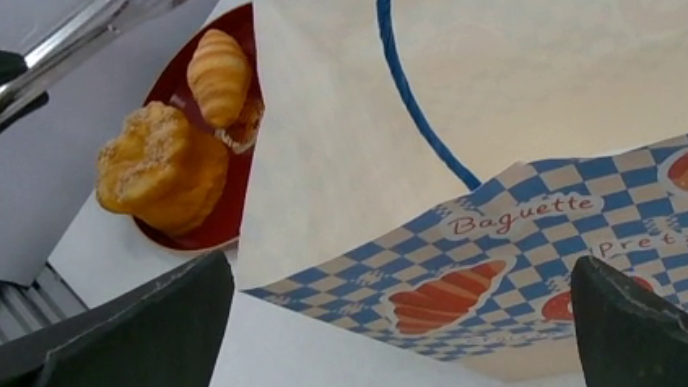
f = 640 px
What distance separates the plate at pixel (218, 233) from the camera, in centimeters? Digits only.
64.2
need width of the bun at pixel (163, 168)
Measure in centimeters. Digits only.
12.0
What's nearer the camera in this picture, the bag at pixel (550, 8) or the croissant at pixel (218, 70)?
bag
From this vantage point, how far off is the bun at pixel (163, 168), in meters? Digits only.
0.603
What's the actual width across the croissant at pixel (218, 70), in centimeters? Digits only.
6.6
